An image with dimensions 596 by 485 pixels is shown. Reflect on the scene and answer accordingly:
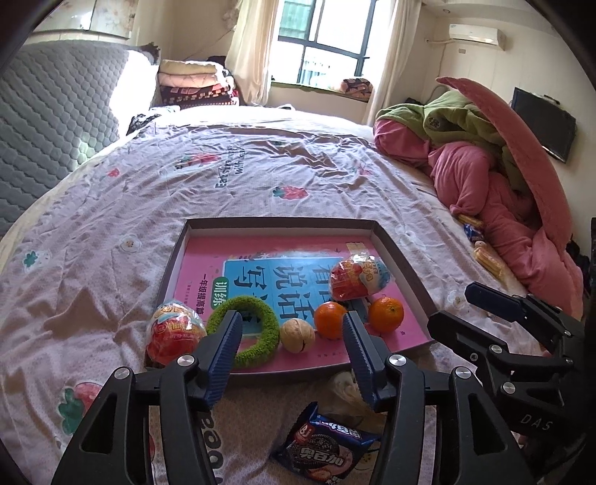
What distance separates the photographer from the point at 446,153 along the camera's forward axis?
0.597 m

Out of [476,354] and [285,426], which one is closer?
[476,354]

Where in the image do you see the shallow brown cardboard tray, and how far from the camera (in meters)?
(297,249), 0.333 meters

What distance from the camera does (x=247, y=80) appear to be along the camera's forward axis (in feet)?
6.156

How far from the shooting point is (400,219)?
0.453 metres

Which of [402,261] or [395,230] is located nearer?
[402,261]

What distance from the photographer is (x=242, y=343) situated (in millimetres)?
213

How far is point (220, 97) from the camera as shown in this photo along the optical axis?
56.20 inches

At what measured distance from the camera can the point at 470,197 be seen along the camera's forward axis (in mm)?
503

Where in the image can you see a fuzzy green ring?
(242, 335)

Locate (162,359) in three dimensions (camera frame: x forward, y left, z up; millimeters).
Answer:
(146, 104, -81)

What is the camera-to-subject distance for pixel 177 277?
0.858ft

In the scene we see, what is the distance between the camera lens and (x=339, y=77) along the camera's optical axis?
7.328 ft

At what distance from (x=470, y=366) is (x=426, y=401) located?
0.241 metres

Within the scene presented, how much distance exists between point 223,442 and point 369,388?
15.2 centimetres

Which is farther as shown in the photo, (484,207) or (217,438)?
(484,207)

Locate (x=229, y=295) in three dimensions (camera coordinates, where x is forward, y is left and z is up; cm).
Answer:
(25.7, 7.5, -4.6)

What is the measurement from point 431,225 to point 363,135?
2.598 feet

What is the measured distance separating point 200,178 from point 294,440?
49.3 centimetres
